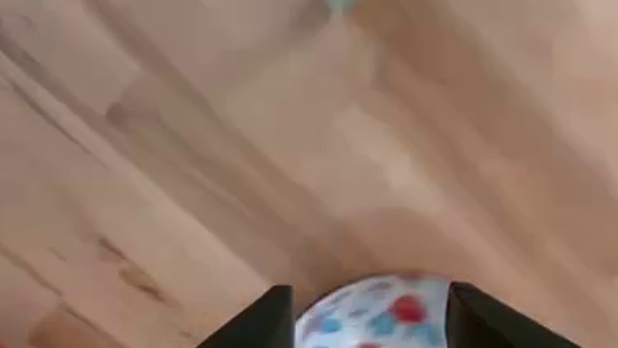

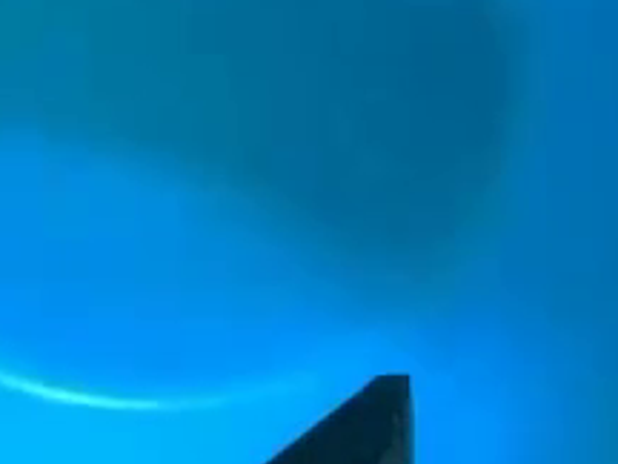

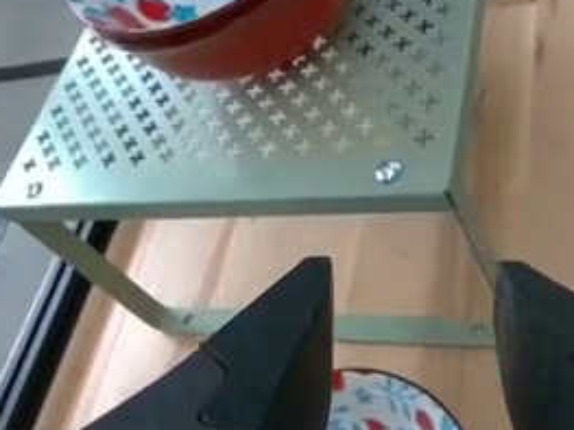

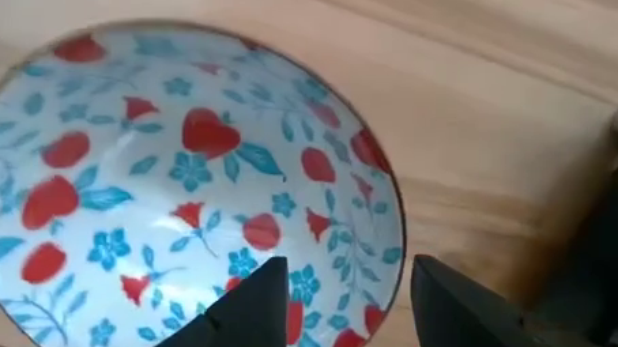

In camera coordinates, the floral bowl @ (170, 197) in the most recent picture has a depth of seventeen centimetres.
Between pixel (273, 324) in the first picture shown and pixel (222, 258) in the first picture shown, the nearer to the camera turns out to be pixel (273, 324) in the first picture shown.
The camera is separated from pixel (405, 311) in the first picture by twenty-nine centimetres.
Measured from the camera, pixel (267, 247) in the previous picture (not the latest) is forty-four centimetres away.
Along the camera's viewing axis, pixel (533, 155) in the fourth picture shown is seventeen centimetres out.
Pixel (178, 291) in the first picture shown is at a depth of thirty centimetres.
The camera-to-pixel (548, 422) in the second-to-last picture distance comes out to eight centimetres.
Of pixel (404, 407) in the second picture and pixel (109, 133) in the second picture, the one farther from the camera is pixel (109, 133) in the second picture.
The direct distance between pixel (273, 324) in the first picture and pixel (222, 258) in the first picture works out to twenty-two centimetres.
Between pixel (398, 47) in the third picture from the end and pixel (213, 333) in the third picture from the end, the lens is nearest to pixel (398, 47) in the third picture from the end.
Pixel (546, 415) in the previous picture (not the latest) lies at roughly eight centimetres from the camera.
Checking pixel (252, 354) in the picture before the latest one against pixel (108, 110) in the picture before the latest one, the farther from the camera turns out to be pixel (108, 110) in the picture before the latest one.
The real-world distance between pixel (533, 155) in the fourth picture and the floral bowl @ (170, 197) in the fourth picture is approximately fourteen centimetres.
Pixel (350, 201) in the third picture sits twenty-five centimetres from the camera.
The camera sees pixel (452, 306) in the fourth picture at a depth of eight centimetres.
